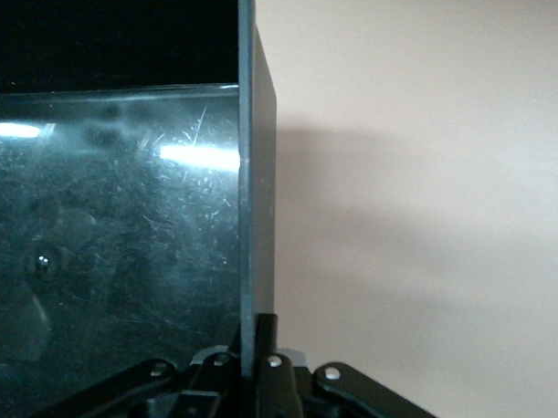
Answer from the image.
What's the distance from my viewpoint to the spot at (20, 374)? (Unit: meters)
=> ~0.242 meters
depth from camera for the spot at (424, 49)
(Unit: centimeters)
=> ~27.2 centimeters
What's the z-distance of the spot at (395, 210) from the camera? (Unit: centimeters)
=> ~28.9 centimeters
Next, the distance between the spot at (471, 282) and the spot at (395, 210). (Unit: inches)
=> ~3.5 inches
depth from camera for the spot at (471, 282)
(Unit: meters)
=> ~0.291 meters
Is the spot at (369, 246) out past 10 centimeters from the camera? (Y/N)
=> Y
